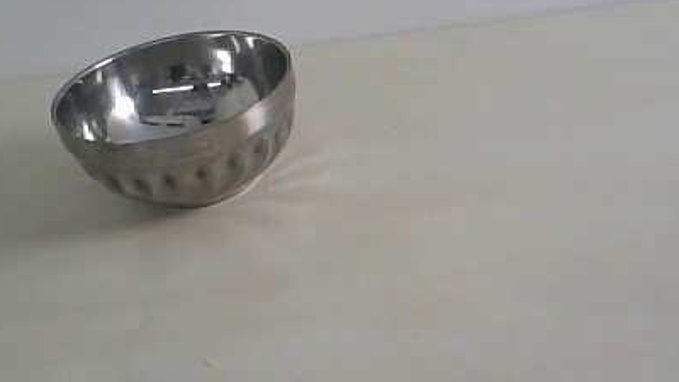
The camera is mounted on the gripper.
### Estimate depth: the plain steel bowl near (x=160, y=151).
424 mm

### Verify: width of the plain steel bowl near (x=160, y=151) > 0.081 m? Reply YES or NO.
YES

